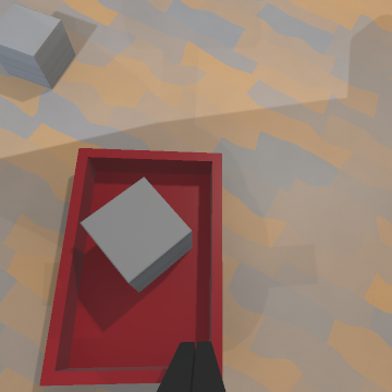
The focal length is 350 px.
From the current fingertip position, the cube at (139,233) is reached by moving 0.024 meters left, 0.046 meters up and 0.015 meters forward.
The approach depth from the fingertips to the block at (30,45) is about 0.074 meters.
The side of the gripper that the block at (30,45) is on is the left.
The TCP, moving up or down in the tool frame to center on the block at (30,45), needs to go 0.136 meters up.
